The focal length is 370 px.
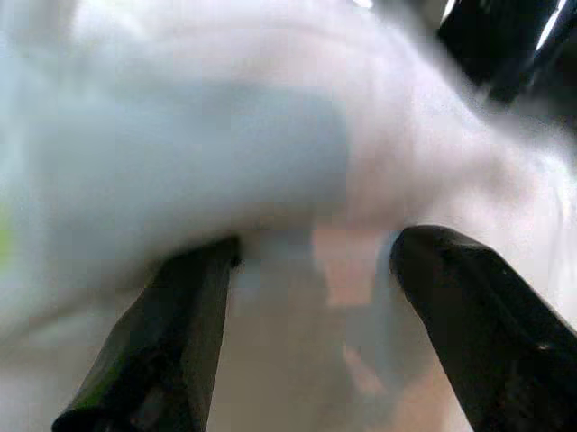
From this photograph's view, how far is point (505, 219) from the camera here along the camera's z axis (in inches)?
4.88

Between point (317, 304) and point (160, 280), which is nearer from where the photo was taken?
point (160, 280)

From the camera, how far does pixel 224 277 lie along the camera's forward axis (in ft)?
0.240

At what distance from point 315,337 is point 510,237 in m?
0.076

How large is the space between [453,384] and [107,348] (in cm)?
7.8

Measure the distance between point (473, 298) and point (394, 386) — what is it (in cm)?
6.1

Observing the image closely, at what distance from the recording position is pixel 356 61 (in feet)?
0.267

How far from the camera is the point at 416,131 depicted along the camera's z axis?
0.092 m

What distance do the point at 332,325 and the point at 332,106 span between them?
0.206ft

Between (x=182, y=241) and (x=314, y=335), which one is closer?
(x=182, y=241)

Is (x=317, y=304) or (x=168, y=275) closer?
(x=168, y=275)

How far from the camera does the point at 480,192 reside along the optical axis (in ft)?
0.378

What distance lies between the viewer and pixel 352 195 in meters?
0.086

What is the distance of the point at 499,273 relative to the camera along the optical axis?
0.072 meters

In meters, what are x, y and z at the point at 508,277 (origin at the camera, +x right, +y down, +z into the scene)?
(0.043, 0.013, 0.070)

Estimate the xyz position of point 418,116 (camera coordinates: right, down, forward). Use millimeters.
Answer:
(31, -23, 88)

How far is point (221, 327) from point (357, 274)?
0.045 meters

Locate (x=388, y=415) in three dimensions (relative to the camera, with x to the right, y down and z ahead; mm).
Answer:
(31, 62, 112)

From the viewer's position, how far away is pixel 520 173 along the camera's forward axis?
0.361 ft

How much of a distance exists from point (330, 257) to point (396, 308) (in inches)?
0.97

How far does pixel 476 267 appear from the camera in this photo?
2.81 inches
